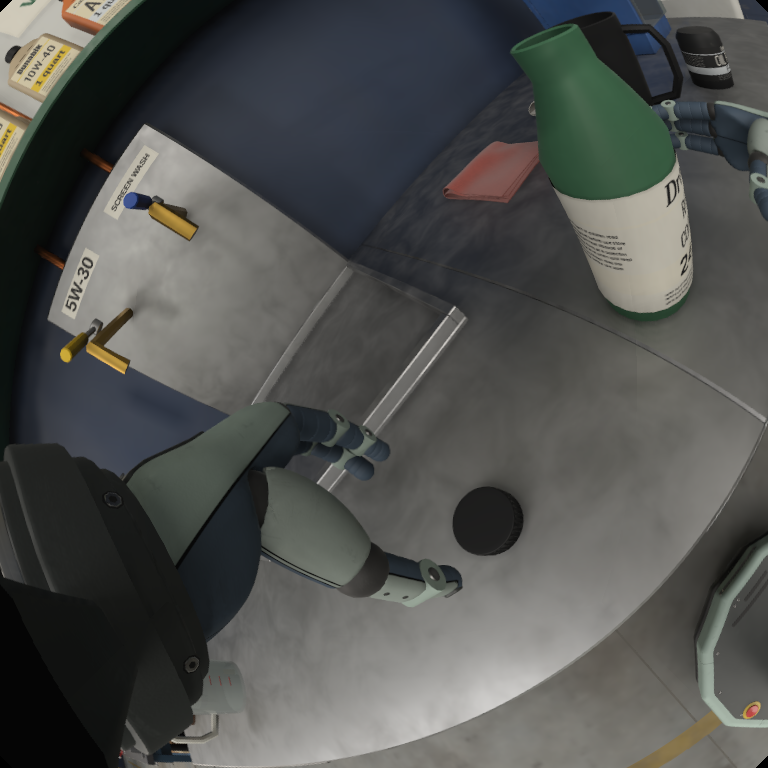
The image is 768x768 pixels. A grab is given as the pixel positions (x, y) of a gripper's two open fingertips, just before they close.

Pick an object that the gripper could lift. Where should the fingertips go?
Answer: [[478, 568], [501, 475]]

